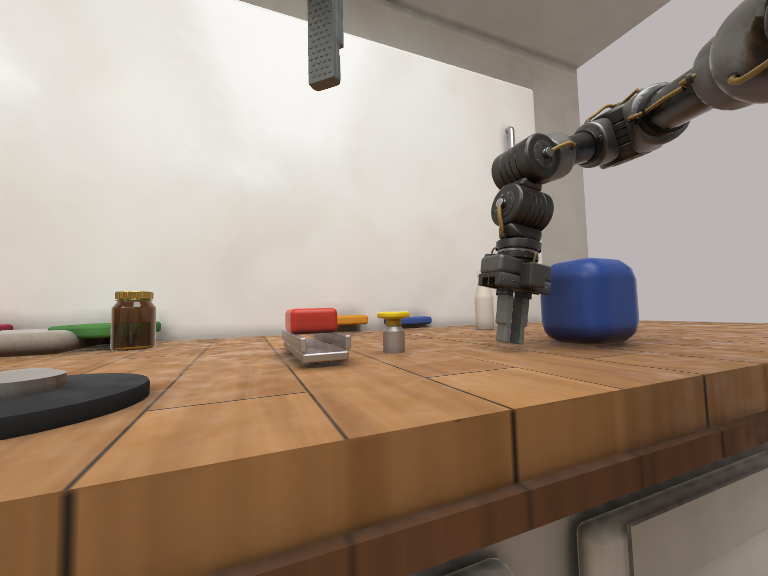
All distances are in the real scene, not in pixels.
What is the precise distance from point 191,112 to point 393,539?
1.136m

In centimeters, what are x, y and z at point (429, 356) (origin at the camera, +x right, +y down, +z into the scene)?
(6.7, 10.0, 49.0)

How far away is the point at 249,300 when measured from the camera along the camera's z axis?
0.974m

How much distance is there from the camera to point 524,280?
0.504 m

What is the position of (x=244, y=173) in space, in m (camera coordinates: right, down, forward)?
(-0.414, -0.339, 0.991)

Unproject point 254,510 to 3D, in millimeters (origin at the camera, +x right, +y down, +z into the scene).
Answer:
(-64, 110, 166)

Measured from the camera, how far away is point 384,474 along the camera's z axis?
0.633ft

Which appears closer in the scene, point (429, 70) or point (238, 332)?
point (238, 332)

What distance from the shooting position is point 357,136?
113.9cm

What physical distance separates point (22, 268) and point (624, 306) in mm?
1266

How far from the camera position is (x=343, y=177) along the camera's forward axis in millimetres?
1110

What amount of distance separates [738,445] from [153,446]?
0.491m

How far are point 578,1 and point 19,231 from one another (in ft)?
8.773

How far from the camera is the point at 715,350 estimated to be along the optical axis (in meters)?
0.477

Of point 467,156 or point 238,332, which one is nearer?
point 238,332

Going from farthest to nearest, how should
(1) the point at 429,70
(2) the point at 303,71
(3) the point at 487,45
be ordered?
1. (3) the point at 487,45
2. (1) the point at 429,70
3. (2) the point at 303,71

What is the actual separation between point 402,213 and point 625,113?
716 mm

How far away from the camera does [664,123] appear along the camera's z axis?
495 millimetres

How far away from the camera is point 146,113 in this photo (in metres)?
0.905

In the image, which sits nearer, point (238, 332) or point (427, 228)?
point (238, 332)

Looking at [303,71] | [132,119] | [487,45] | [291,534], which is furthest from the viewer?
[487,45]

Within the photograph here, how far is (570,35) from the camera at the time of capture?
83.10 inches

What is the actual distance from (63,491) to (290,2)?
212.3cm
